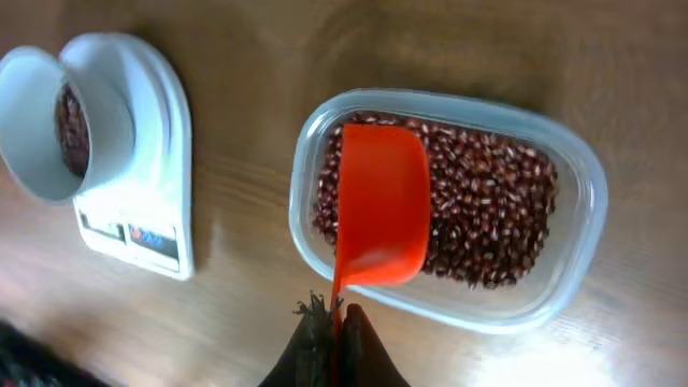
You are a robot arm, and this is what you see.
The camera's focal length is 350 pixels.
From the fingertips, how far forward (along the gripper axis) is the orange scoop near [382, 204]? Roughly 1.7 centimeters
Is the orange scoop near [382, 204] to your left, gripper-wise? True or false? False
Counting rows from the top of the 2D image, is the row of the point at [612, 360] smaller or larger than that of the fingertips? Larger
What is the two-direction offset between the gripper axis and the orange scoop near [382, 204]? Right: 1.2 centimeters and up: 2.7 centimeters
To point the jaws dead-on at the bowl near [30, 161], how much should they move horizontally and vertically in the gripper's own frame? Left: 28.0 centimeters and down: 3.2 centimeters
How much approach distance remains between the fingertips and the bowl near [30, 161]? Roughly 21.9 centimeters
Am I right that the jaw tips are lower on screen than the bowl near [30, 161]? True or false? True
